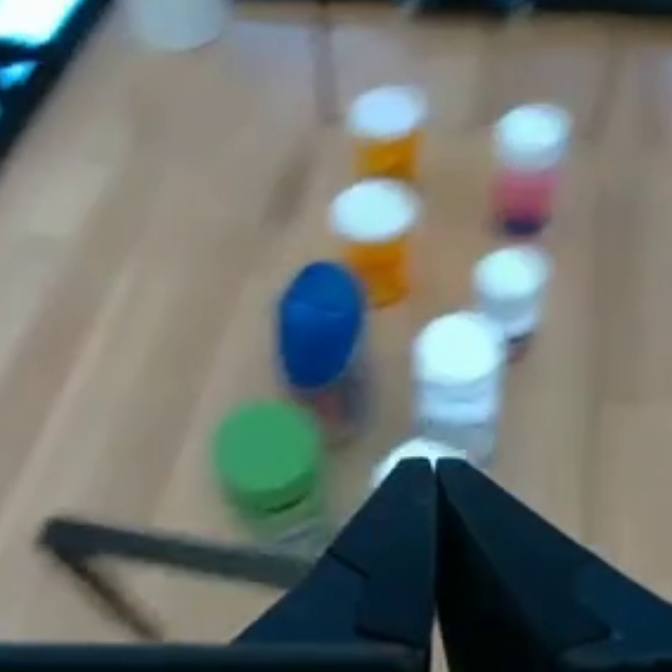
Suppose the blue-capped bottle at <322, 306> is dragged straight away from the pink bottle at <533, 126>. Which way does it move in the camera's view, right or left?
Left.
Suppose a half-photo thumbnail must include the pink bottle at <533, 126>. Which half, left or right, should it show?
Right.
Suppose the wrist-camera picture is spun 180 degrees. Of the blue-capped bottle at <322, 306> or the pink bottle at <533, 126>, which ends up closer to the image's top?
The blue-capped bottle.
